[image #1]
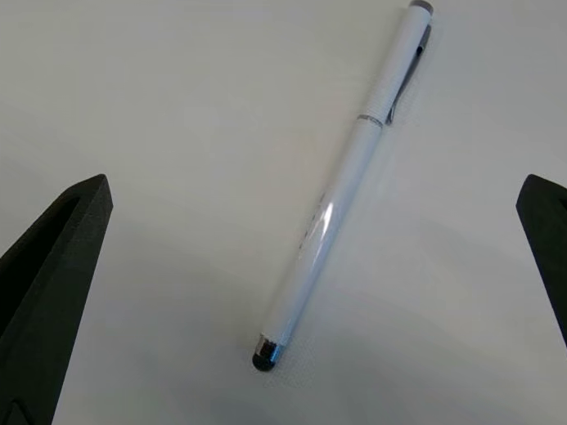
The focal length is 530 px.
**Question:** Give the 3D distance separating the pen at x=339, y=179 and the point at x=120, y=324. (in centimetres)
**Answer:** 9.8 centimeters.

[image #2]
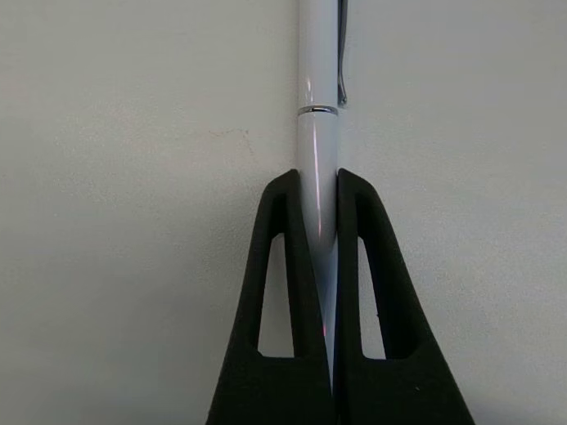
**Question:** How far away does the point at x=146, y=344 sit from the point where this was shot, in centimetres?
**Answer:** 11.9 centimeters.

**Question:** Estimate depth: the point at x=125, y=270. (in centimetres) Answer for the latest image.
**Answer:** 12.0 centimeters.

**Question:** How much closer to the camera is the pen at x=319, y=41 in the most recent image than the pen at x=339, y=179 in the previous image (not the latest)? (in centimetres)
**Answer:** 7.3 centimeters.

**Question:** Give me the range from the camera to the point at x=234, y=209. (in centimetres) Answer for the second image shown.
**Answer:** 12.4 centimeters.

